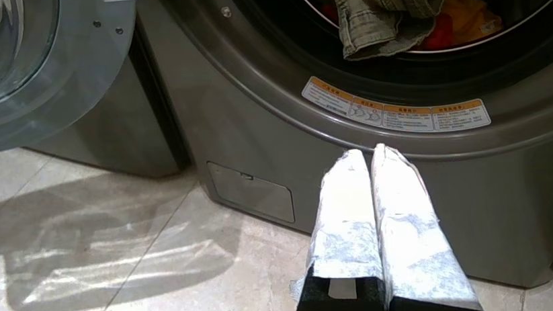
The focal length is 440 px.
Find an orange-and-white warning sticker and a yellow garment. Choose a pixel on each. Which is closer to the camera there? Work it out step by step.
Orange-and-white warning sticker: at (461, 116), depth: about 52.7 cm
Yellow garment: at (476, 21), depth: about 67.5 cm
Comparison: 52.7 < 67.5
Answer: orange-and-white warning sticker
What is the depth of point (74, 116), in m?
0.534
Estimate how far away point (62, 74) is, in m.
0.488
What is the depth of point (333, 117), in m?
0.580
